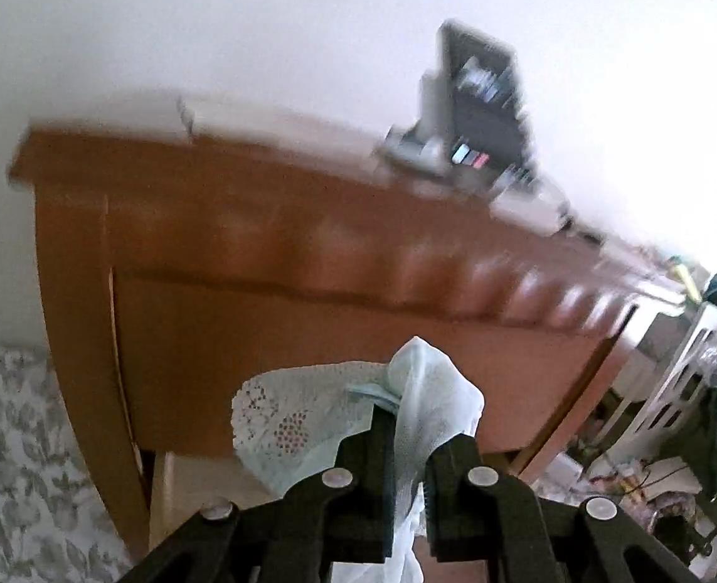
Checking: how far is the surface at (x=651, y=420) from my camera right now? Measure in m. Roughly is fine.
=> Around 0.71 meters.
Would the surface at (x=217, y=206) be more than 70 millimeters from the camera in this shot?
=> Yep.
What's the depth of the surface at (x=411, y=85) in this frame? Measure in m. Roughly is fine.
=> I'd say 0.51 meters.
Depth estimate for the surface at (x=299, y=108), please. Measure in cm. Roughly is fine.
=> It's 50 centimeters away.
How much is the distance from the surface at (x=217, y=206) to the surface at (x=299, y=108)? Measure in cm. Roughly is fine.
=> My estimate is 40 centimeters.
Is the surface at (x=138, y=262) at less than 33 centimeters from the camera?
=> Yep.
